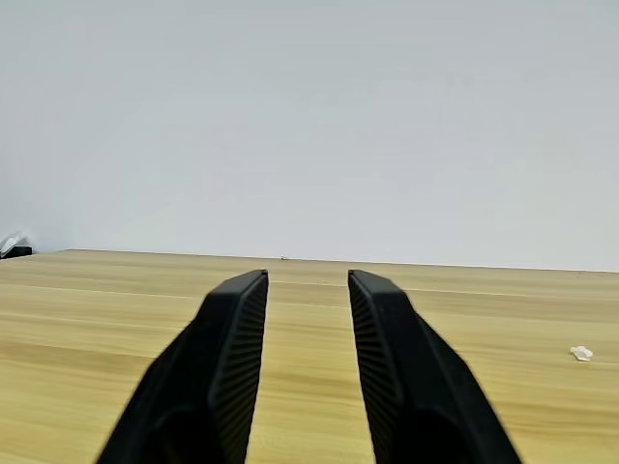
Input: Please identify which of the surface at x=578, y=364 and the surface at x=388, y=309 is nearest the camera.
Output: The surface at x=388, y=309
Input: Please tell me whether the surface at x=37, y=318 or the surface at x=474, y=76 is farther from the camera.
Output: The surface at x=474, y=76
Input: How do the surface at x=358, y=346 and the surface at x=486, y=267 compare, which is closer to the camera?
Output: The surface at x=358, y=346
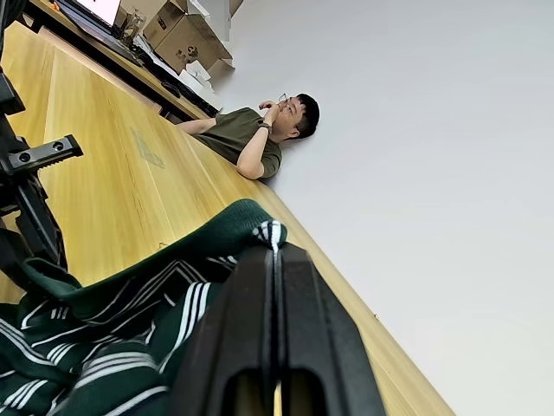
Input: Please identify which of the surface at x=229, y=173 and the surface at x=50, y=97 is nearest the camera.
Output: The surface at x=50, y=97
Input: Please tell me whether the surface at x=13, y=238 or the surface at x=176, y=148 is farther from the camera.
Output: The surface at x=176, y=148
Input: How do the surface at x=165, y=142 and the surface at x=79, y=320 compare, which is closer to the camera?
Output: The surface at x=79, y=320
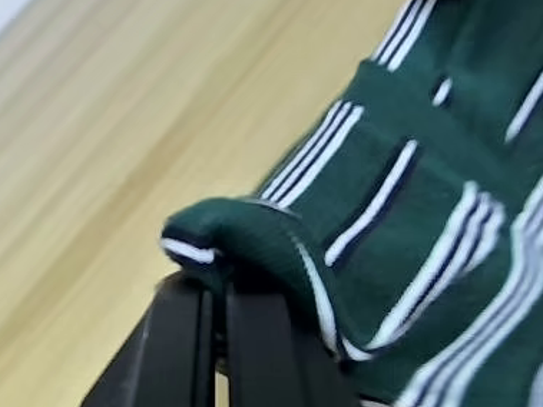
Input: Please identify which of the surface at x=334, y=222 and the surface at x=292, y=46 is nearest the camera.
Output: The surface at x=334, y=222
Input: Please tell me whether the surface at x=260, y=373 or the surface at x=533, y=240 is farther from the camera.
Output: The surface at x=533, y=240
